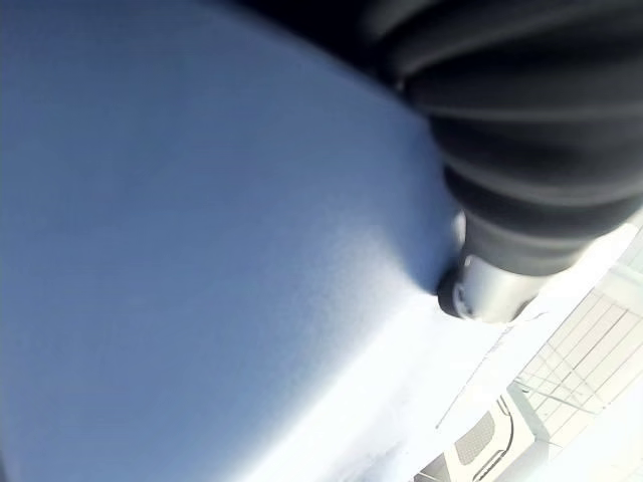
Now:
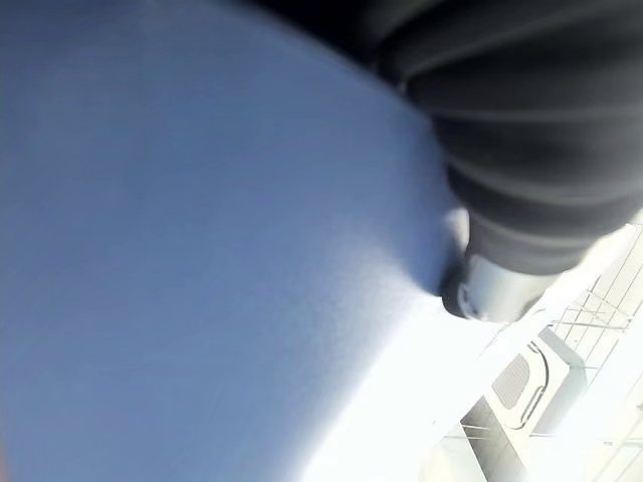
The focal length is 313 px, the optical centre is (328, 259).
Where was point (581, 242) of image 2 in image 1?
on the gripper
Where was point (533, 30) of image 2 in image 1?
on the gripper
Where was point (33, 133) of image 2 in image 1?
out of view
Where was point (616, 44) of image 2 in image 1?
on the gripper
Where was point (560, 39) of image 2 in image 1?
on the gripper
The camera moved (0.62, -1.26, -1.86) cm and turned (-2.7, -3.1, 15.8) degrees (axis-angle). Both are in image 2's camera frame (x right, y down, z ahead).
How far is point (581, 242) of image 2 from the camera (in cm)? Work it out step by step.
In image 1: it moves with the camera, so can't triangulate
Estimated depth ≈ 6.2 cm
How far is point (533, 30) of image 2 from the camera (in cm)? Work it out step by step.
In image 1: it moves with the camera, so can't triangulate
Estimated depth ≈ 4.2 cm
